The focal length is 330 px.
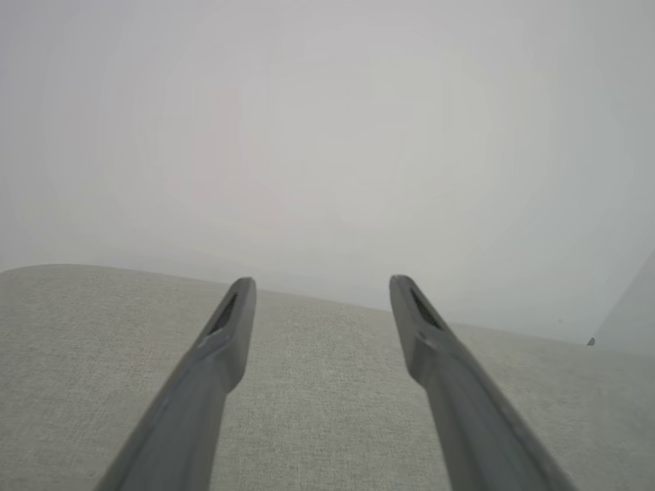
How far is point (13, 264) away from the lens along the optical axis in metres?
0.514

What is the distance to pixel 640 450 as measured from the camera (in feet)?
0.945

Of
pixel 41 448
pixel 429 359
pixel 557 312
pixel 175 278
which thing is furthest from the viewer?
pixel 557 312

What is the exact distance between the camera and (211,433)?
0.068 metres

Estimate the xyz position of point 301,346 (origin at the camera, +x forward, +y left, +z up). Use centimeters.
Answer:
(32.4, 2.5, -9.9)

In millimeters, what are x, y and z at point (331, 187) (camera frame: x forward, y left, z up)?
(526, -8, 91)

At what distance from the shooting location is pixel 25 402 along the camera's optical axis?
213 mm

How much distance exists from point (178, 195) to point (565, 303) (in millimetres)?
759

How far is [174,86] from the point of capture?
0.447 metres

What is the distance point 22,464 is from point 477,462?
254mm

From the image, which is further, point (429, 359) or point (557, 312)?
point (557, 312)

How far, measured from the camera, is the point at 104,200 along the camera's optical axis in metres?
0.494

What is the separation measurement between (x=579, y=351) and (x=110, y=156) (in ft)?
2.352

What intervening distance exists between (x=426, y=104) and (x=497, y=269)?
33.1 cm

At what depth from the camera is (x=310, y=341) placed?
13.22 inches

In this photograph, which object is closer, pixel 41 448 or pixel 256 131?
pixel 41 448

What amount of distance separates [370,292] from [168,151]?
0.397m

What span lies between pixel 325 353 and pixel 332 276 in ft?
0.876

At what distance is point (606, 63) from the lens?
0.499 meters

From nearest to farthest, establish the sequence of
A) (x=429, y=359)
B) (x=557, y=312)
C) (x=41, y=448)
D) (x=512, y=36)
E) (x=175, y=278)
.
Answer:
1. (x=429, y=359)
2. (x=41, y=448)
3. (x=175, y=278)
4. (x=512, y=36)
5. (x=557, y=312)

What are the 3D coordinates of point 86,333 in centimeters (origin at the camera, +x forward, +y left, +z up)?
(28.4, 21.0, -7.7)

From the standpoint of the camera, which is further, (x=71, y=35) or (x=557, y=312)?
(x=557, y=312)

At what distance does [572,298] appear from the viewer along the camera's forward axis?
2.205 feet
